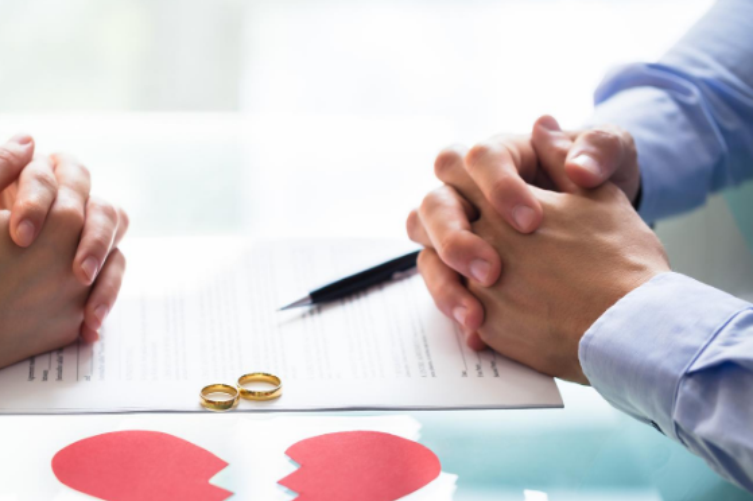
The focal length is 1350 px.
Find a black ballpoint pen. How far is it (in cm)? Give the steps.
Location: (357, 282)
Endpoints: (282, 310), (422, 249)
Apparent size = √((422 − 282)² + (310 − 249)²) = 153 px
Real size ≈ 8.3 cm
Depth = focal length × real size ÷ apparent size = 1350 × 8.3 ÷ 153 = 73.2 cm
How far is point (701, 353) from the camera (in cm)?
58.9
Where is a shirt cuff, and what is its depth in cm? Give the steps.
Location: (653, 344)
Endpoints: (606, 399), (706, 284)
Apparent size = √((706 − 606)² + (399 − 284)²) = 152 px
Real size ≈ 6.9 cm
Depth = focal length × real size ÷ apparent size = 1350 × 6.9 ÷ 152 = 61.3 cm
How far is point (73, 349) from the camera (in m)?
0.679
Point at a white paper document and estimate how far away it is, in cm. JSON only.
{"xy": [244, 336], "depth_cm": 69.1}
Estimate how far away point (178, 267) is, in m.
0.757
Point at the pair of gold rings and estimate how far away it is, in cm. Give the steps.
Location: (240, 392)
Endpoints: (200, 402), (282, 383)
Apparent size = √((282 − 200)² + (402 − 383)²) = 84 px
Real size ≈ 4.0 cm
Depth = focal length × real size ÷ apparent size = 1350 × 4.0 ÷ 84 = 64.3 cm
